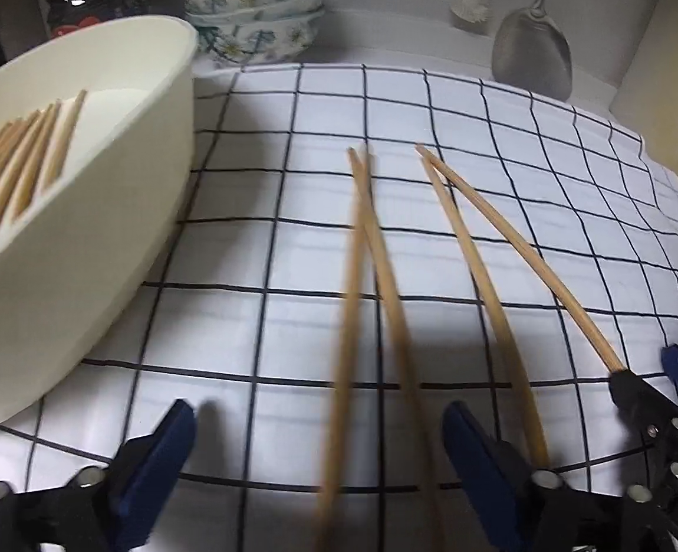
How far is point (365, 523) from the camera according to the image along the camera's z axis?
0.333ft

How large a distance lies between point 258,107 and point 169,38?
0.263 feet

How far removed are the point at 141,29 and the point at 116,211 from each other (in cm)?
17.4

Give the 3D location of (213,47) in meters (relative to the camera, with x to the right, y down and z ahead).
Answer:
(-0.095, -0.184, 0.234)

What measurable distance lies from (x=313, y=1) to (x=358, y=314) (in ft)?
0.808

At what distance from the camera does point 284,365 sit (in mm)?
133

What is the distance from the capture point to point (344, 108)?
0.229m

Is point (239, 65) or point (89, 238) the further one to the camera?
point (239, 65)

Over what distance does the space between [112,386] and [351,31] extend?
0.378 metres

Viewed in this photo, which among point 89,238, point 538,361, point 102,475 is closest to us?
point 102,475

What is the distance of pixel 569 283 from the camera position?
0.170 m

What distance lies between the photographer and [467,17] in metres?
0.293

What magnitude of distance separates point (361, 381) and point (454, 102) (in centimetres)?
21.8

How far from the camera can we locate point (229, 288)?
0.490 feet

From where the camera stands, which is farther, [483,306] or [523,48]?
[523,48]

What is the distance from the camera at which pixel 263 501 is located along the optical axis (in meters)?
0.103

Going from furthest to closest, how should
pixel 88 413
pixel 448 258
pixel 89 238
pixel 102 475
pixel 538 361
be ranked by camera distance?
1. pixel 448 258
2. pixel 538 361
3. pixel 88 413
4. pixel 89 238
5. pixel 102 475

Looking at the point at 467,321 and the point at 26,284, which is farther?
the point at 467,321

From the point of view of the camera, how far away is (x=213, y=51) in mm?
238

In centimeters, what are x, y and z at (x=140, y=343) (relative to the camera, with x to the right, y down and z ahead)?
(-8.1, 2.6, 13.0)

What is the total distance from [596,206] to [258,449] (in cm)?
26.5

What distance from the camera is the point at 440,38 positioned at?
32.6 cm

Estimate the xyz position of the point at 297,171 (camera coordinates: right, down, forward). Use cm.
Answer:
(-2.3, -5.8, 19.6)
